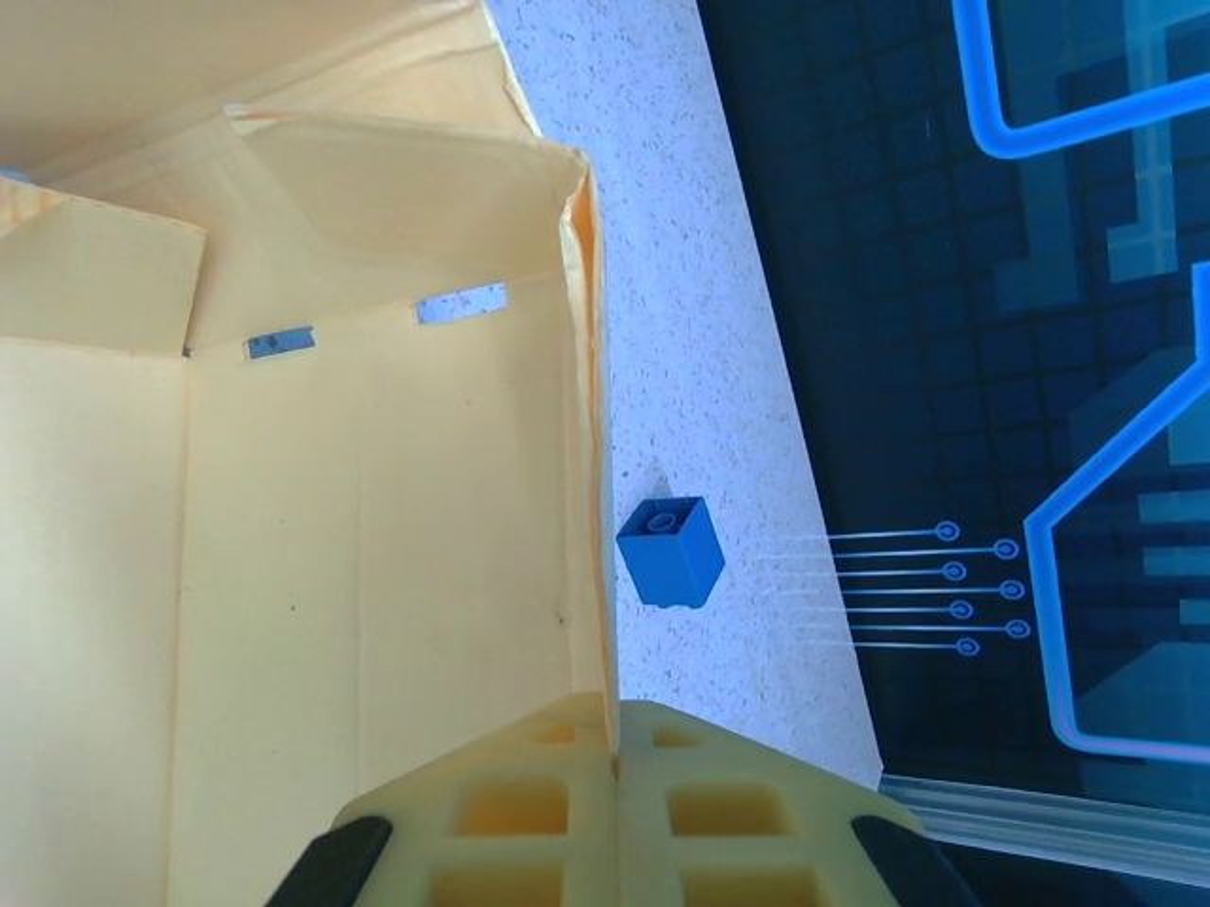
If the fingers spread to 6 centimeters, is the small blue cube at [666, 539] too wide for them? (Y/N)

N.

Look at the small blue cube at [666, 539]: is the box at [305, 562] to its left or its right in the photo?

left

To get the small blue cube at [666, 539] over to the box at [305, 562], would it have to move closer to the camera or farther from the camera?

closer

